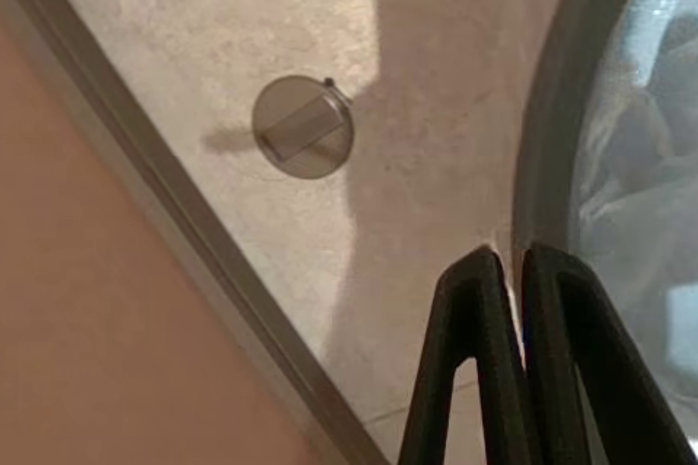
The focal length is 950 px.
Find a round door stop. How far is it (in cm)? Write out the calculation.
Pixel: (302, 126)
Endpoints: (303, 76), (303, 180)
Size in pixels = 180 - 76 = 104 px
Real size ≈ 6.0 cm
Distance = focal length × real size / size in pixels = 950 × 6.0 / 104 = 54.8 cm
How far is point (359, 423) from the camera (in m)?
0.634
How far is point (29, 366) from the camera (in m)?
0.429
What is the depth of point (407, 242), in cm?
55.6
